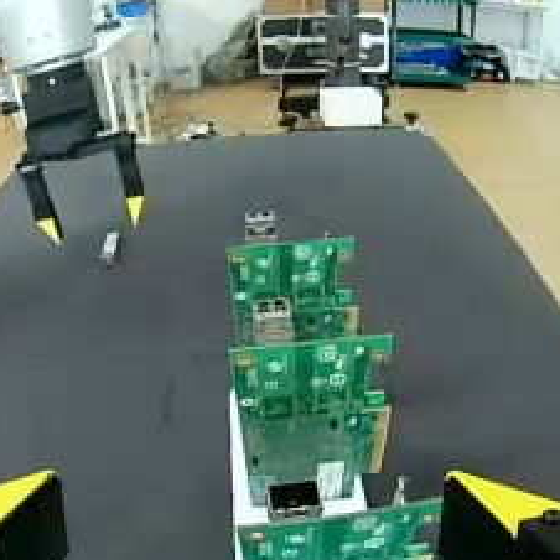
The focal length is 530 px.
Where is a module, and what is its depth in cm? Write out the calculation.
Pixel: (313, 415)
Opposite edges: (242, 427), (389, 413)
Apparent size = √((389 − 242)² + (427 − 413)²) = 148 px
Physical size ≈ 6.8 cm
Distance = focal length × physical size / apparent size = 530 × 6.8 / 148 = 24.4 cm
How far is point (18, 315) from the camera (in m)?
0.470
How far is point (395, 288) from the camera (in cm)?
46.7
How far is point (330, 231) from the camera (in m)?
0.553
